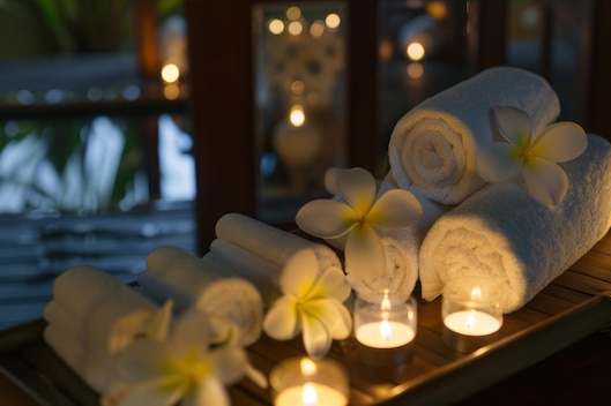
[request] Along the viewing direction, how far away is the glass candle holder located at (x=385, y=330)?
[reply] About 92.9 centimetres.
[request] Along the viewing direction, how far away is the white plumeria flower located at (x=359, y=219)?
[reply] About 96.1 centimetres.
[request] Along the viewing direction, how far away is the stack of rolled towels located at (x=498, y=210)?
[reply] About 98.0 centimetres.
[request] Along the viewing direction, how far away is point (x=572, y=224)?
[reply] About 103.6 centimetres.
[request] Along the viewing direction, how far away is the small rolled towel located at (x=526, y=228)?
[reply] About 97.9 centimetres.
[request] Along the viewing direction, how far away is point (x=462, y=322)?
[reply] About 94.6 centimetres.
